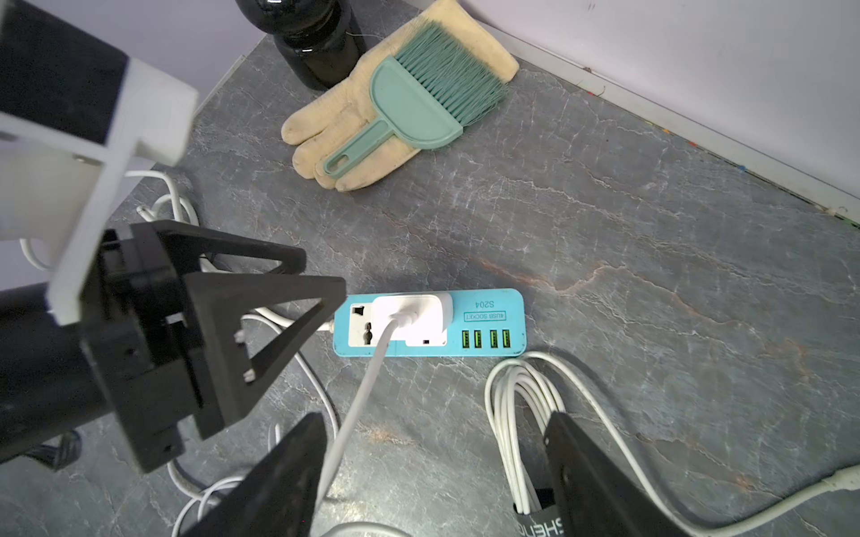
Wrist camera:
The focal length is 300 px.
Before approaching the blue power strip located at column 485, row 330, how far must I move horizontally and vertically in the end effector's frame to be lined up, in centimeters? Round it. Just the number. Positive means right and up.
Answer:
4, -6
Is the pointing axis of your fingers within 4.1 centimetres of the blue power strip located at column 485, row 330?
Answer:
no
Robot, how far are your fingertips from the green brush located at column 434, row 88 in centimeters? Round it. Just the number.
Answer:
30
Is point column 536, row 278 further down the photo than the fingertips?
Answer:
no
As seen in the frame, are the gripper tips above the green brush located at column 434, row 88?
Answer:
no
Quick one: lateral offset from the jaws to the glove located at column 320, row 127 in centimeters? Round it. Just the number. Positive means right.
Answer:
-12
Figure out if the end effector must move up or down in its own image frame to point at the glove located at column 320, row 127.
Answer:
up
